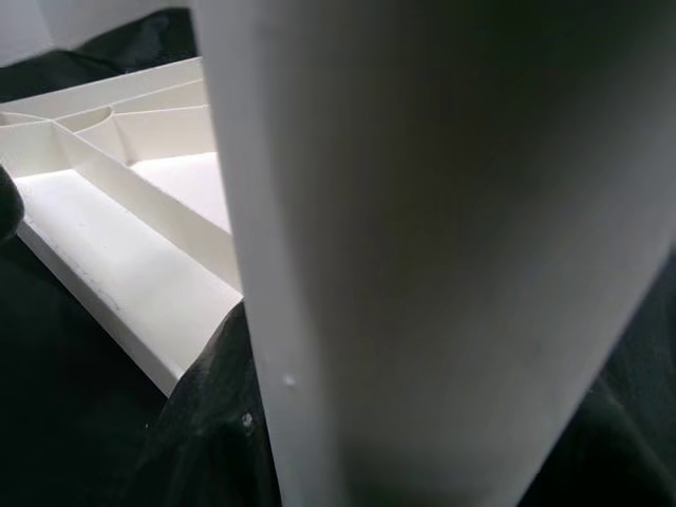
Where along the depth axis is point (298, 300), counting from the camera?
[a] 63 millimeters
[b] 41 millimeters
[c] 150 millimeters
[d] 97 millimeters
[a] 63 millimeters
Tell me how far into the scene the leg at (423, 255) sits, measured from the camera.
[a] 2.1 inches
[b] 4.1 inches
[a] 2.1 inches
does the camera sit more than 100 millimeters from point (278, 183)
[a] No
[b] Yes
[a] No
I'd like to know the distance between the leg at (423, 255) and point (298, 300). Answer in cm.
2.0 centimeters
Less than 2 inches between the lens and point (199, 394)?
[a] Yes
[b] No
[b] No
